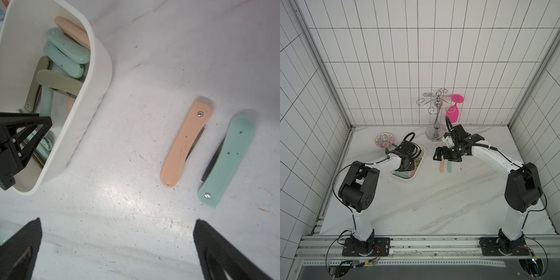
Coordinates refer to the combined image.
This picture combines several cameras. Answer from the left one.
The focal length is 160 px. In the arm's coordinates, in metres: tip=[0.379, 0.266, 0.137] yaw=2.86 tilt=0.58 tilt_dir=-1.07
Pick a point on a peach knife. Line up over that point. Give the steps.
Peach knife: at (185, 145)
Spot straight below the gripper: (157, 176)
Gap right in the image ≈ 0.033 m
Gap up in the image ≈ 0.040 m
Image right, in the arm's axes = (cos(yaw), sin(yaw)) = (cos(2.86), sin(2.86)) = (-0.961, 0.278)
Image up, in the arm's axes = (-sin(yaw), cos(yaw)) = (-0.278, -0.961)
Move = gap right · image right + gap up · image up = 0.033 · (-0.961, 0.278) + 0.040 · (-0.278, -0.961) = (-0.043, -0.029) m
Target = tip + move = (0.379, 0.266) + (-0.043, -0.029) = (0.336, 0.237) m
Length of the move = √((-0.043)² + (-0.029)²) = 0.052 m
Lined up already (within 0.02 m)? 0.052 ≥ 0.02, so no
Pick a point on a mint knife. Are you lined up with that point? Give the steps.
Mint knife: at (226, 159)
Spot straight below the gripper: (157, 176)
Gap right in the image ≈ 0.072 m
Gap up in the image ≈ 0.027 m
Image right, in the arm's axes = (cos(yaw), sin(yaw)) = (cos(2.86), sin(2.86)) = (-0.961, 0.278)
Image up, in the arm's axes = (-sin(yaw), cos(yaw)) = (-0.278, -0.961)
Move = gap right · image right + gap up · image up = 0.072 · (-0.961, 0.278) + 0.027 · (-0.278, -0.961) = (-0.077, -0.006) m
Target = tip + move = (0.379, 0.266) + (-0.077, -0.006) = (0.302, 0.260) m
Length of the move = √((-0.077)² + (-0.006)²) = 0.077 m
Lined up (within 0.02 m)? 0.077 ≥ 0.02, so no
